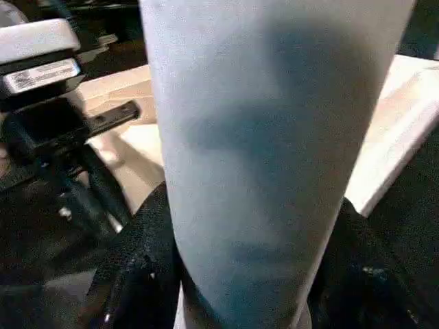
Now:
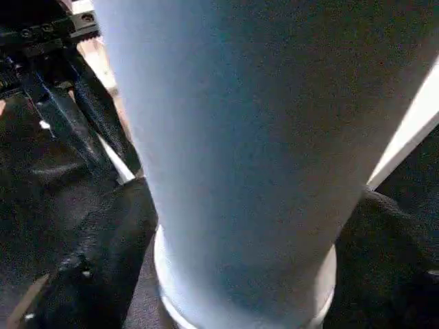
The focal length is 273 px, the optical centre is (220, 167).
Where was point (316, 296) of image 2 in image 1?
out of view
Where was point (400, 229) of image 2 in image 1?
on the gripper
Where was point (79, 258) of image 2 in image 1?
on the gripper
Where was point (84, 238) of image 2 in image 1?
on the gripper
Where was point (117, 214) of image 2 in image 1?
on the gripper
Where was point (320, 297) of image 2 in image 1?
out of view
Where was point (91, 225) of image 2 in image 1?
on the gripper
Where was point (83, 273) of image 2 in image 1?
on the gripper
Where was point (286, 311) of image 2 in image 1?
out of view
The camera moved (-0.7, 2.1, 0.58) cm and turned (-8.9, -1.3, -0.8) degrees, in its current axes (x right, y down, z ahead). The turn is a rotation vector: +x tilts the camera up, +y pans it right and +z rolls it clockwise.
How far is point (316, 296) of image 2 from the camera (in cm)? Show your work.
Match in image 1: out of view, so can't triangulate
Estimated depth ≈ 7.2 cm
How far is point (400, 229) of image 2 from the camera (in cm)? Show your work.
Match in image 1: it moves with the camera, so can't triangulate
Estimated depth ≈ 6.8 cm
